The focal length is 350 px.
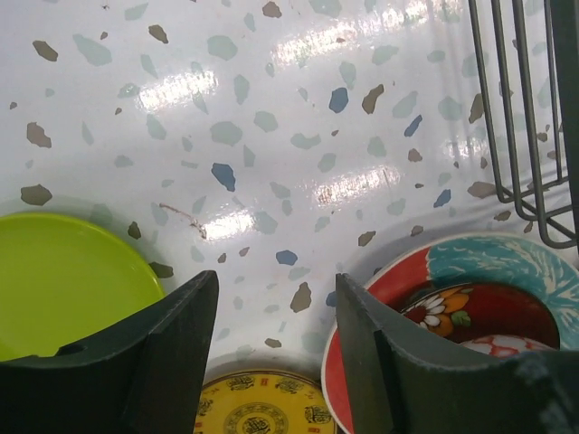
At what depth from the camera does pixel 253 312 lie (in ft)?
0.888

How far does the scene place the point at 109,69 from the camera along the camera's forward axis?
0.208 meters

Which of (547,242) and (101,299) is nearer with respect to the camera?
(547,242)

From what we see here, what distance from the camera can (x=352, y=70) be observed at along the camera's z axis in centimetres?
22.0

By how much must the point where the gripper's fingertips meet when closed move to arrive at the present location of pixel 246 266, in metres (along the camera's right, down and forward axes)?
(-0.027, 0.009, 0.109)

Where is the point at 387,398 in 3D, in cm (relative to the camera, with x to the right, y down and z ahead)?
(1.8, 3.5, 6.9)

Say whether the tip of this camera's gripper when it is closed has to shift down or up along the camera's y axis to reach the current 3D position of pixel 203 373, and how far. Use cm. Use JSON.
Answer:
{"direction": "down", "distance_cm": 2.9}

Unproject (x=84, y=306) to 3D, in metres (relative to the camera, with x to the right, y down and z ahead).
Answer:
(-0.152, 0.062, 0.251)

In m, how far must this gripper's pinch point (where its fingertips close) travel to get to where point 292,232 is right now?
0.106

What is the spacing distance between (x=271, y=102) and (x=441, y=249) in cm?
15.0

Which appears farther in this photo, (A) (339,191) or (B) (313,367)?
(B) (313,367)

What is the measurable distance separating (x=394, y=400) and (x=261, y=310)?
0.214 m

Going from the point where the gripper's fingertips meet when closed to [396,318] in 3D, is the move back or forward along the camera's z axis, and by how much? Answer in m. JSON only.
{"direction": "back", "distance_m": 0.055}

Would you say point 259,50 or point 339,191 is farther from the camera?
point 339,191

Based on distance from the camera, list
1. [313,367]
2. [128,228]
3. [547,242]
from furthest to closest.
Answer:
[313,367], [128,228], [547,242]

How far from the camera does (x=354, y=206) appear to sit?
0.250 meters

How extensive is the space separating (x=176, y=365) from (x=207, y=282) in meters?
0.037

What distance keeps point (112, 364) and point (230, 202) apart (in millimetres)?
185

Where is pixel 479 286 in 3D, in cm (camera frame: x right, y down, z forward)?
(13.1, 4.7, 24.9)

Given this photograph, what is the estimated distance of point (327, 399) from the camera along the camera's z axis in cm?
26.8

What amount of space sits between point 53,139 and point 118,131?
4.1 centimetres

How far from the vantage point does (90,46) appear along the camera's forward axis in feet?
0.667

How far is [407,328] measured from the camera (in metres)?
0.087

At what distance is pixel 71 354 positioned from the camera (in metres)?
0.065

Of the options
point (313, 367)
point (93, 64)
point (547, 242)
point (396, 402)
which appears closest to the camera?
point (396, 402)

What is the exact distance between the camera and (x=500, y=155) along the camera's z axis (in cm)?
24.7

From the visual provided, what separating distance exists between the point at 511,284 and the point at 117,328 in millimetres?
257
